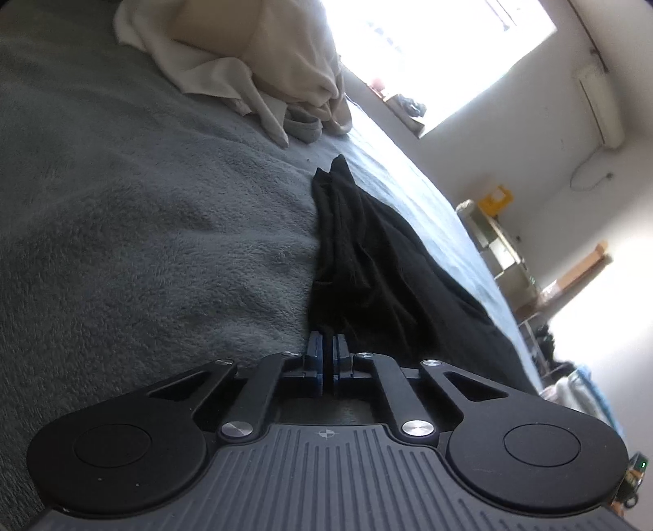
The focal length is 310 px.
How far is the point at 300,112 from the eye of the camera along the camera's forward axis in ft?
1.22

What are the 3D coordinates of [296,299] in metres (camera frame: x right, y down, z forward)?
(-0.017, 0.016, 0.165)

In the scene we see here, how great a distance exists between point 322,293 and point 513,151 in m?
2.50

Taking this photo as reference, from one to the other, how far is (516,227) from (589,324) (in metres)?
1.13

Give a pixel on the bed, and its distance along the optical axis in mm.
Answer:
(135, 229), 109 mm

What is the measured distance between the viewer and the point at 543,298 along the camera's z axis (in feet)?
5.74

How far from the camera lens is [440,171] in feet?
7.03

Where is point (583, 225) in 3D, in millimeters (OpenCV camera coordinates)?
(2007, -350, 1776)

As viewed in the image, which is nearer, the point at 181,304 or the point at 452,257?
the point at 181,304

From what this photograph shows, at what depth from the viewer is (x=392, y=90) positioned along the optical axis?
2089mm

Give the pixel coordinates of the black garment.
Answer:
[367,262]

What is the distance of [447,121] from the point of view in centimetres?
190.7

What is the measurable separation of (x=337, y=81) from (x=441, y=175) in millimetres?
1928

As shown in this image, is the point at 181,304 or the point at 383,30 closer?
the point at 181,304

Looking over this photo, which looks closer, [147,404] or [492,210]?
[147,404]

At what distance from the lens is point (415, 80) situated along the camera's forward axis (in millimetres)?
2133

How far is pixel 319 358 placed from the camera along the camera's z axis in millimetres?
114

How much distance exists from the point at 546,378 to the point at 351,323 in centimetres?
185.6

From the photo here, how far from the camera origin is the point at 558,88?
159.7 centimetres
